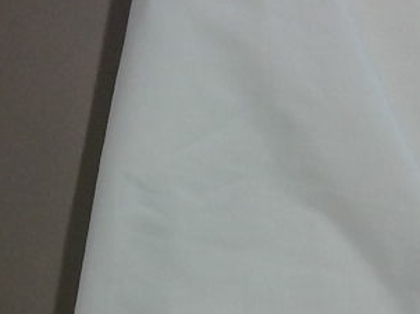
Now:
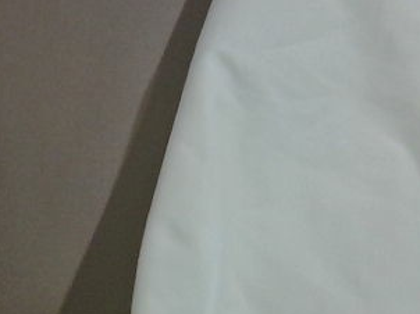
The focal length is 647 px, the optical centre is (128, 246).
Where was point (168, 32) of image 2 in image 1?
[73, 169]
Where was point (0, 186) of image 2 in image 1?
out of view
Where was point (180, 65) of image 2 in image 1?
[90, 198]
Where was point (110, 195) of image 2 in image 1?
out of view
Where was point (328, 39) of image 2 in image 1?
[227, 130]
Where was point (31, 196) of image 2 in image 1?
out of view
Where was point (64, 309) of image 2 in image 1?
out of view
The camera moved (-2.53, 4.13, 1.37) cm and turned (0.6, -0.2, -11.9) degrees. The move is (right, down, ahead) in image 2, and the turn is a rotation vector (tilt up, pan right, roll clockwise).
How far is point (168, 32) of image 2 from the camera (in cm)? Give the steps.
Same point in image 1: (73, 169)
Lens distortion: small
Corrected for the turn = (73, 169) rotated by (-0.6, 0.2, 11.9) degrees = (92, 166)
Disparity in y = 166 − 32 = 134 px
Pixels from centre = 166 − 246 = -80 px
Depth = (focal length × move down − pixels from centre × move ahead) ÷ disparity = (647 × 4.13 − (-80) × 1.37) ÷ 134 = (2672.11 − (-109.6)) ÷ 134 = 2781.71 ÷ 134 = 20.8 cm
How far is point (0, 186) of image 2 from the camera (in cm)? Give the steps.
Same point in image 1: out of view, so can't triangulate
Estimated depth ≈ 17.9 cm
